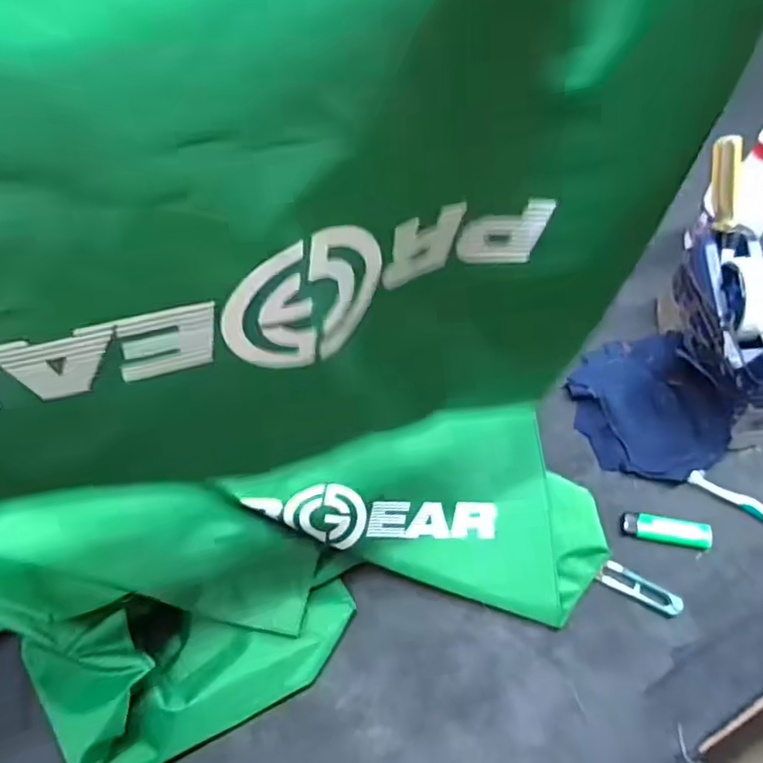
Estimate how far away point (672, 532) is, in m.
0.555
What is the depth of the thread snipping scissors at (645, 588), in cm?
54.0
